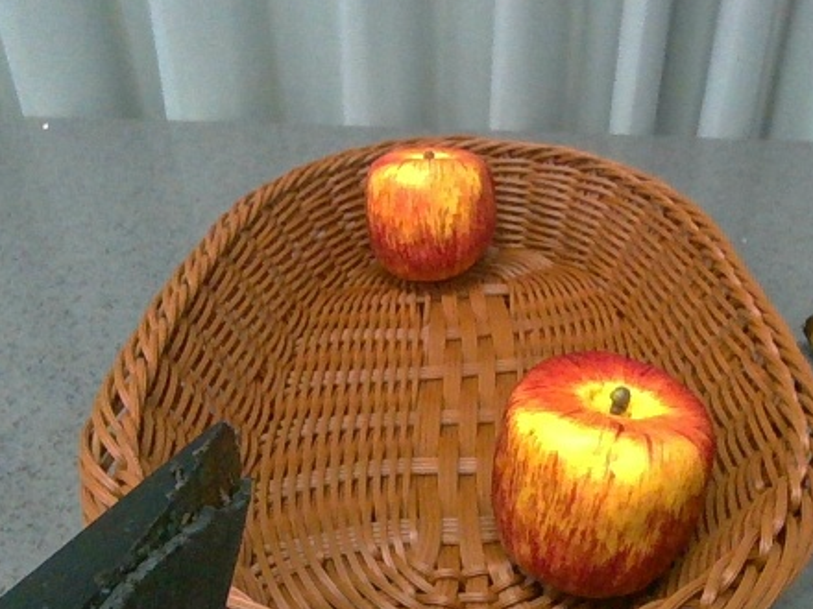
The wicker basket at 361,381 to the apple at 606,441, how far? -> 153 millimeters.
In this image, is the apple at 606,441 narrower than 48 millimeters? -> No.
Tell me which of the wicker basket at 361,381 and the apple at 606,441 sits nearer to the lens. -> The apple.
